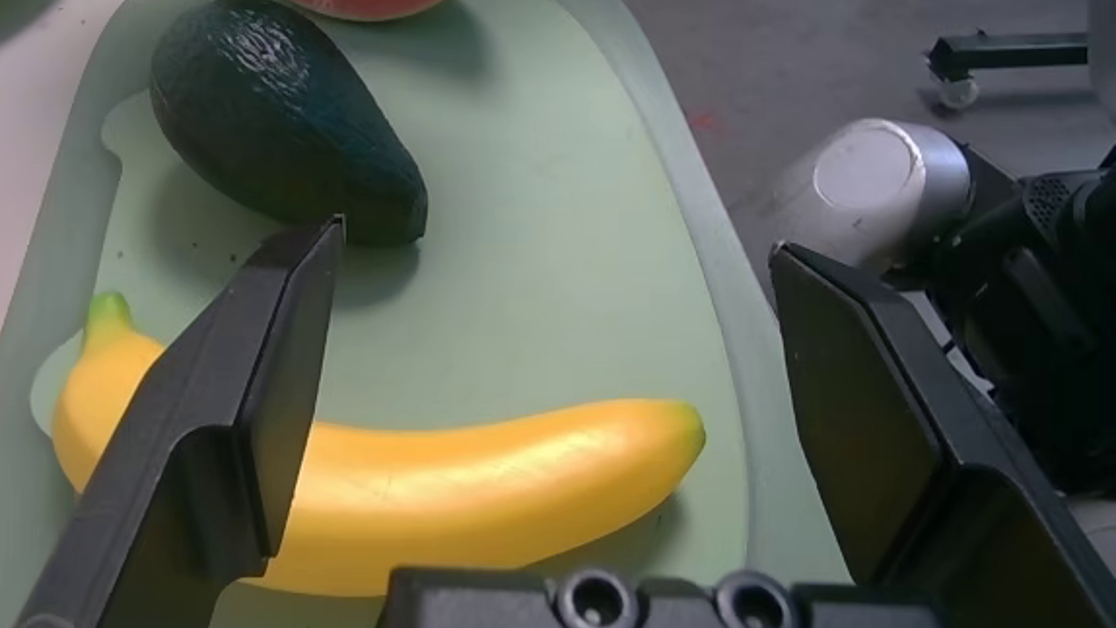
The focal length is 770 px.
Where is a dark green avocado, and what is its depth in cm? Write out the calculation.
Pixel: (263, 104)
Endpoints: (182, 14), (383, 243)
Size in the image = sqrt((383 - 182)^2 + (243 - 14)^2) = 305 px
Physical size ≈ 9.0 cm
Distance = focal length * physical size / size in the image = 770 * 9.0 / 305 = 22.7 cm
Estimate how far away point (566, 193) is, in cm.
26.0
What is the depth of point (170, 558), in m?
0.074
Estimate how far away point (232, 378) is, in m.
0.083
